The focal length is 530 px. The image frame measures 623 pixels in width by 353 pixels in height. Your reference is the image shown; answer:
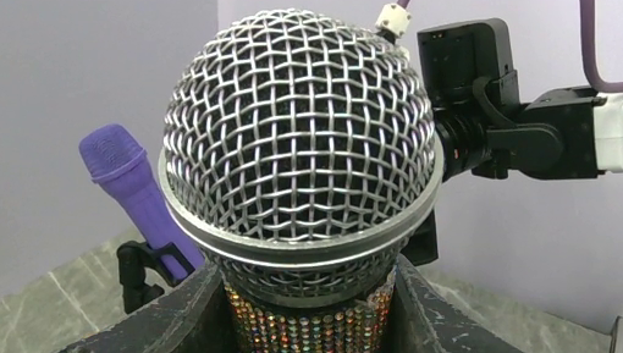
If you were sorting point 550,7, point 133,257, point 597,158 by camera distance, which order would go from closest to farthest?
point 597,158, point 133,257, point 550,7

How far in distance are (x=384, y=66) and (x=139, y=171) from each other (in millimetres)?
385

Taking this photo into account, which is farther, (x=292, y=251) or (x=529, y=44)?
(x=529, y=44)

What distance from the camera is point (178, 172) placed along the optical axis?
0.290ft

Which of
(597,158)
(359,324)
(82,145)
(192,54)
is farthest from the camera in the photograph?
(192,54)

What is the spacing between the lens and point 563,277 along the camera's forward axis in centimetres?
73.6

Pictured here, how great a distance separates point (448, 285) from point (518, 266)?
110 millimetres

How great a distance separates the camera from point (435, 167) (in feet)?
0.31

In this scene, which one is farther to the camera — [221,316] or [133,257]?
[133,257]

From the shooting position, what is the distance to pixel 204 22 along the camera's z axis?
0.88 metres

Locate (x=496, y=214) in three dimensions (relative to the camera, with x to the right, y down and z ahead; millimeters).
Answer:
(272, 56, 758)

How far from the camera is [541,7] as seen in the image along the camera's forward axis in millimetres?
630

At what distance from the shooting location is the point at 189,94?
0.290 feet

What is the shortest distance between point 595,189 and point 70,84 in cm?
70.1

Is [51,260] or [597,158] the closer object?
[597,158]

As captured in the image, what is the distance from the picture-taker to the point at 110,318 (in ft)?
2.19

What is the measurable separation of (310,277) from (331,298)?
0.01 m

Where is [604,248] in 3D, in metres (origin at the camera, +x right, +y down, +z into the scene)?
(0.399, 0.098, 0.691)

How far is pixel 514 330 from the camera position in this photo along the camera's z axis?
2.237 feet

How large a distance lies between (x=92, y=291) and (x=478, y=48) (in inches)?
22.88

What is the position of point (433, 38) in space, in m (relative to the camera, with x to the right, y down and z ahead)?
(0.095, -0.107, 0.411)

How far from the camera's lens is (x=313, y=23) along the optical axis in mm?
90

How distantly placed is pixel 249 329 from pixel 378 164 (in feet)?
0.16
